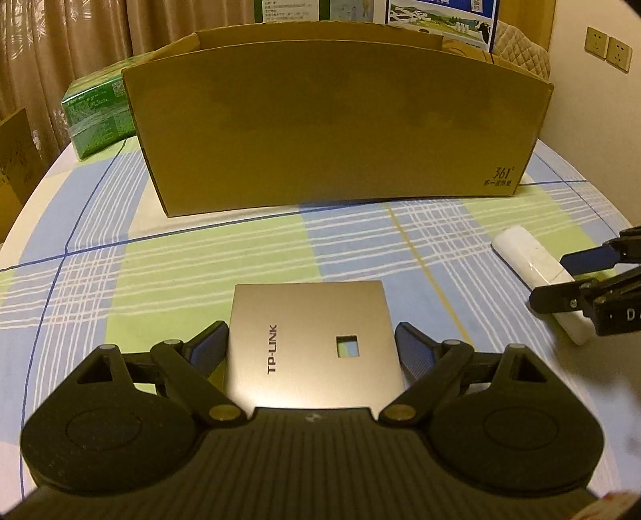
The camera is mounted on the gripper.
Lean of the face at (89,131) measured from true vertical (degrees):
5
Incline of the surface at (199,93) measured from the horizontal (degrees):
89
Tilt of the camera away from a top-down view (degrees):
41
